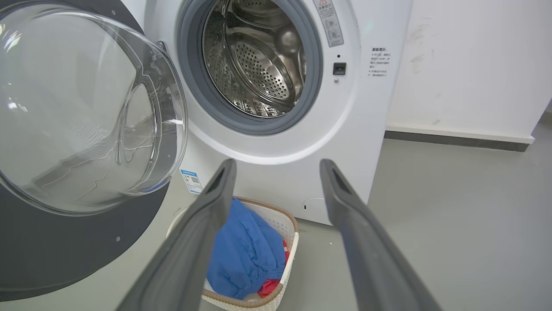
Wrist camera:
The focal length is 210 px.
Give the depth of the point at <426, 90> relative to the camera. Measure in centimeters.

around 85.9 centimeters

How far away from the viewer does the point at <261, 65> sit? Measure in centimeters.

around 82.6 centimeters

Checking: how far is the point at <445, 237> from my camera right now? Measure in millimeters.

around 607 millimeters

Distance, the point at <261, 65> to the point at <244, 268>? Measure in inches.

around 27.3 inches

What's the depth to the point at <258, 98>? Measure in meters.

around 0.874 meters

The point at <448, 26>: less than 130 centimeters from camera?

yes

